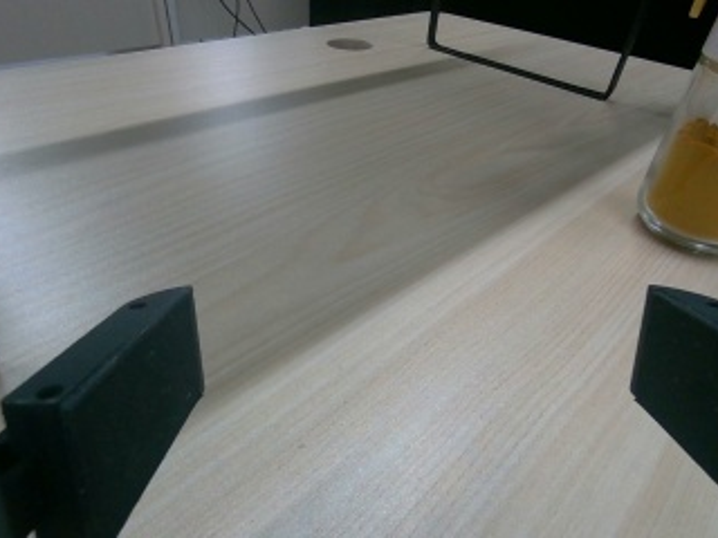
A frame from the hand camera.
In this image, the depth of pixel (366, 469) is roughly 6.4 inches.
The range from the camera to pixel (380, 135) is 15.2 inches.
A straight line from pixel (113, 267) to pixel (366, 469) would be 6.3 inches long.
